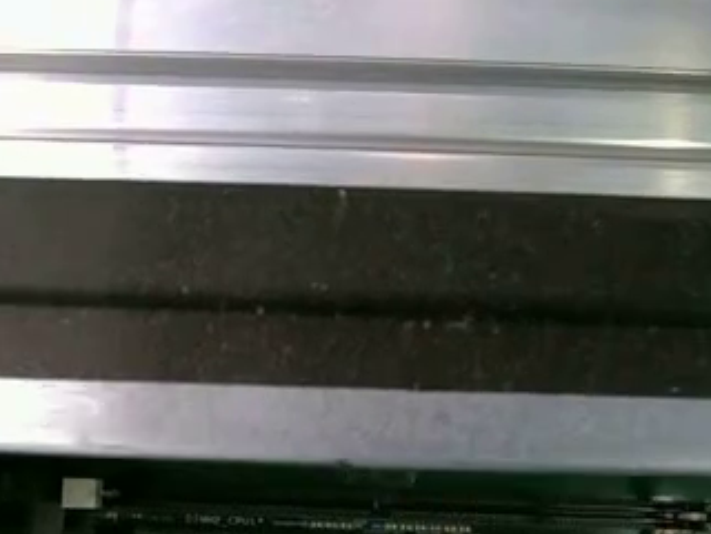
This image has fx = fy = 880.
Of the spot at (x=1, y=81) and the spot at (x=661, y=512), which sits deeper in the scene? the spot at (x=1, y=81)
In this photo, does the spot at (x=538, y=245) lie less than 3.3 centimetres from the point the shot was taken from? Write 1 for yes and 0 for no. 0
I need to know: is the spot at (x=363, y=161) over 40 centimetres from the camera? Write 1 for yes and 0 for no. 0
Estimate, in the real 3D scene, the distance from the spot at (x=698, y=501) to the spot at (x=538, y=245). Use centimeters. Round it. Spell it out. sixteen centimetres
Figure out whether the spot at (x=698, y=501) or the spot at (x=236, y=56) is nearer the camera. the spot at (x=698, y=501)
